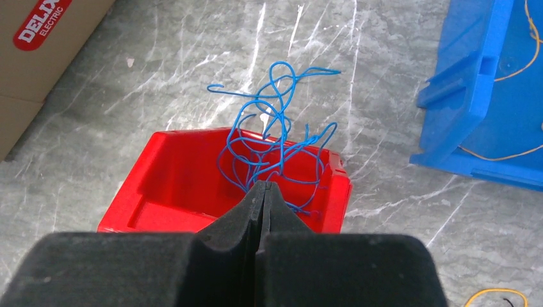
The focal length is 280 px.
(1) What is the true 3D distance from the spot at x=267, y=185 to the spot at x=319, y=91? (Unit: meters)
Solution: 0.185 meters.
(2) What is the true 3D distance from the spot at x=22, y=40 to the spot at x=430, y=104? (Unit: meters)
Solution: 0.392 meters.
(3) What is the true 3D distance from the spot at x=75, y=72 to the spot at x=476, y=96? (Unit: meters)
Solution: 0.413 meters.
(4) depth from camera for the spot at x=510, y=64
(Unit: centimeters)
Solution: 26.3 centimeters.
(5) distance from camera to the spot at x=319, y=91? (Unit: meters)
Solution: 0.295 meters.
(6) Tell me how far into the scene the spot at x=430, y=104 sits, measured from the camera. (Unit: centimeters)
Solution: 25.3 centimeters.
